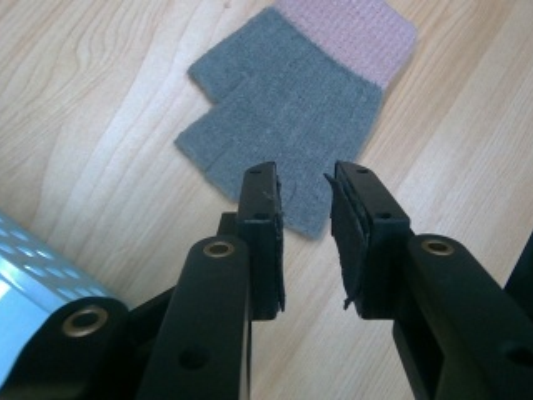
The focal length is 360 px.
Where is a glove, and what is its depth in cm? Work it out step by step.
Location: (295, 77)
Edges: (210, 52), (370, 131)
Size in pixels = sqrt((370 - 210)**2 + (131 - 52)**2) = 178 px
Actual size ~ 10.5 cm
Depth = focal length * actual size / size in pixels = 360 * 10.5 / 178 = 21.2 cm
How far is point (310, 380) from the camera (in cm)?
18.7
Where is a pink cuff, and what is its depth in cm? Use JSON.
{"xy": [358, 29], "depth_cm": 22.6}
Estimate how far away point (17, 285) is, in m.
0.106
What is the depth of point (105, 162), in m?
0.198
